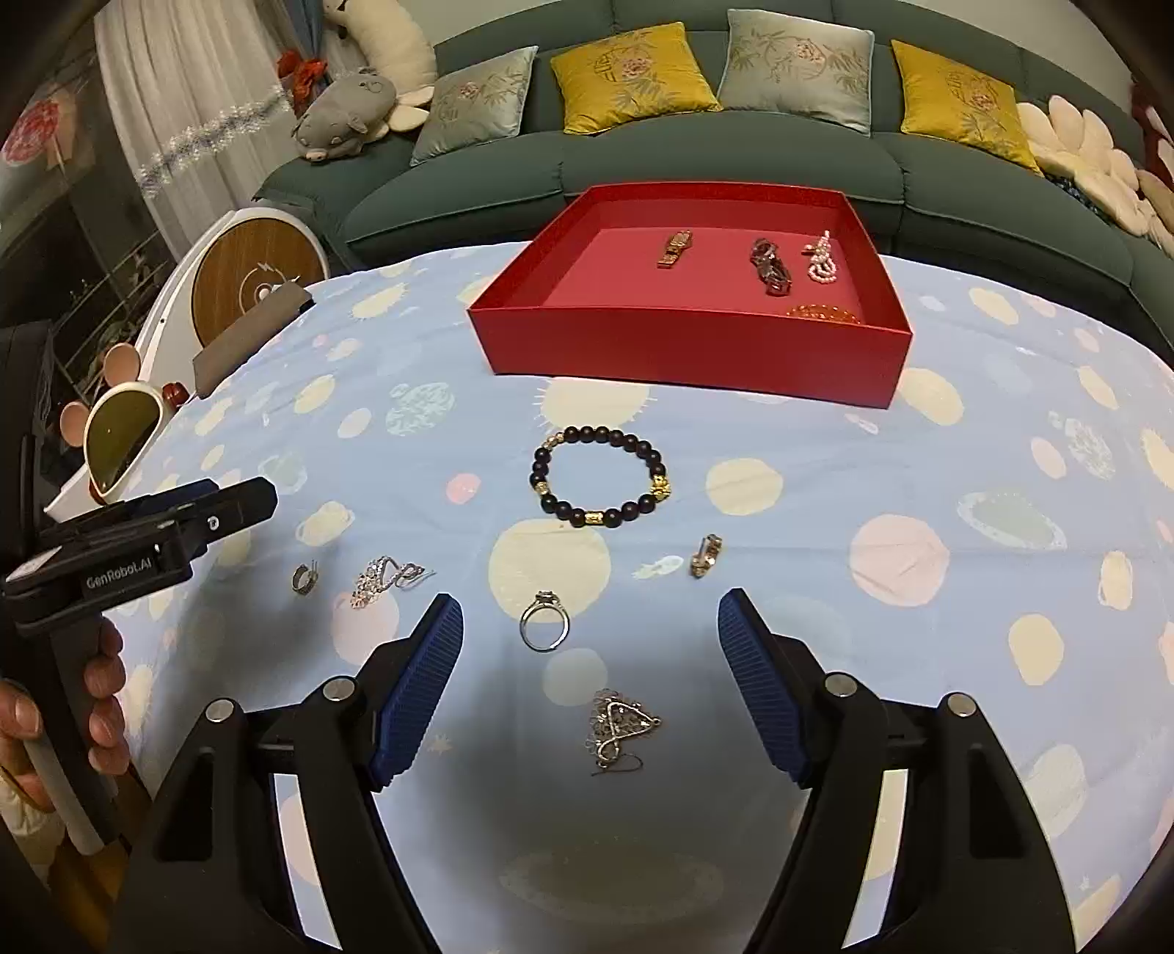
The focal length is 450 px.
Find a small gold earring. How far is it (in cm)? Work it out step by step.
Pixel: (706, 556)
Edge pixels: (693, 576), (718, 536)
Apparent size = sqrt((718 - 693)^2 + (576 - 536)^2) = 47 px
Physical size: about 1.9 cm
Depth = focal length * physical size / apparent size = 450 * 1.9 / 47 = 18.2 cm
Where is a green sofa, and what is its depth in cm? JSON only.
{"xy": [734, 155], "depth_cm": 66.6}
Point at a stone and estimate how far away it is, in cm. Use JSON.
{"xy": [545, 622], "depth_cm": 17.2}
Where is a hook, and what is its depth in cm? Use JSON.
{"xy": [621, 727], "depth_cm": 14.0}
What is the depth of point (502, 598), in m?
0.18
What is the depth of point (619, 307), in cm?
21.1
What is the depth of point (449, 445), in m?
0.25
